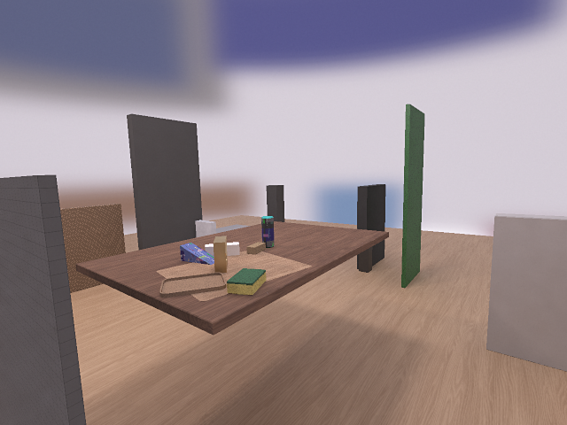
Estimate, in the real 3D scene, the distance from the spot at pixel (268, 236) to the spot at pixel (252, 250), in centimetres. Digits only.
12.1
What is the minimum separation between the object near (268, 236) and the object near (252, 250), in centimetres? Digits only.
2.4
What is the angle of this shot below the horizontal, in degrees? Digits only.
7
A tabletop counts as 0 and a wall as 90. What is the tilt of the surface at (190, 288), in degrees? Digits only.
3
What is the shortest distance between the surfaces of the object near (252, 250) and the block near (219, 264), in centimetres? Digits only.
13.7
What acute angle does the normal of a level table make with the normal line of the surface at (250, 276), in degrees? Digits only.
1
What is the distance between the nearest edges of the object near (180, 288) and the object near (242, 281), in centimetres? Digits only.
2.1
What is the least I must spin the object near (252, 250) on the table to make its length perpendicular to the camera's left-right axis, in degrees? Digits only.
25
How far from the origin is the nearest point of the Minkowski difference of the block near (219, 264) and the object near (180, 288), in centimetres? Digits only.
2.4
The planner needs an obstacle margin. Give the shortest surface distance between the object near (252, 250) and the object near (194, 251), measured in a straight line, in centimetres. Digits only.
12.2
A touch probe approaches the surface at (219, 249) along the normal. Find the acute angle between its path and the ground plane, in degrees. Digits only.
0
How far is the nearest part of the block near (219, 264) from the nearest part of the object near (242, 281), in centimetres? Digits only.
9.1
